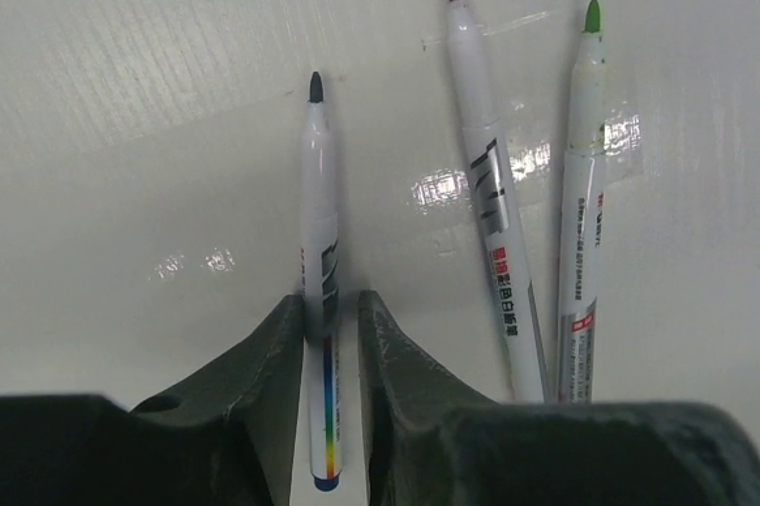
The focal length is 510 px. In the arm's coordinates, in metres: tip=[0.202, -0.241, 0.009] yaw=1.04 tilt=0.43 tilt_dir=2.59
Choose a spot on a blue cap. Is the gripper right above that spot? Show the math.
Blue cap: pixel (323, 485)
Spot straight below the gripper: (330, 302)
Offset right in the picture ≈ -0.003 m
Offset up in the picture ≈ -0.069 m
Picture right, in the arm's axes = (cos(yaw), sin(yaw)) = (cos(1.04), sin(1.04)) = (0.506, 0.862)
Picture up, in the arm's axes = (-sin(yaw), cos(yaw)) = (-0.862, 0.506)
Move = offset right × picture right + offset up × picture up = -0.003 × (0.506, 0.862) + (-0.069) × (-0.862, 0.506) = (0.058, -0.037) m
New position = tip + move = (0.202, -0.241) + (0.058, -0.037) = (0.260, -0.278) m
Length of the move = √(0.058² + (-0.037)²) = 0.069 m
Lined up (within 0.02 m)? 0.069 ≥ 0.02, so no
